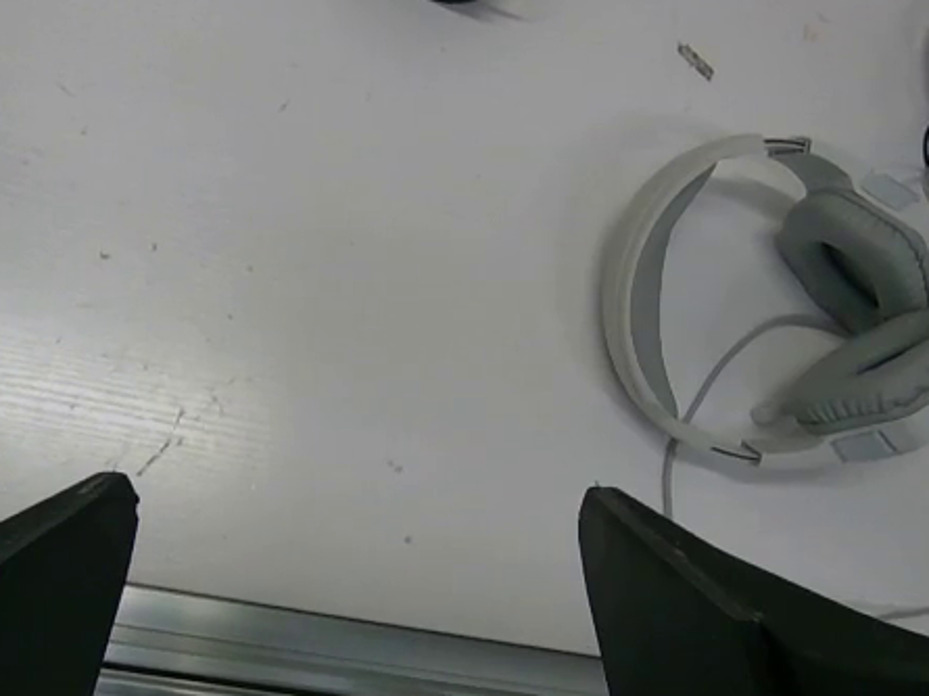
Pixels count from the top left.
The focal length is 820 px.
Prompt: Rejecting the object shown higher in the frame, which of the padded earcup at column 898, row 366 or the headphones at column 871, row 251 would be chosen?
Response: the padded earcup

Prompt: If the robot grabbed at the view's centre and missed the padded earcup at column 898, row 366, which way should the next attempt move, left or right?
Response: right

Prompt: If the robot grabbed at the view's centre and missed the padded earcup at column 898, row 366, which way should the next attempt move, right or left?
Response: right

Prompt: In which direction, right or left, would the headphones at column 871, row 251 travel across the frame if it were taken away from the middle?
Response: right

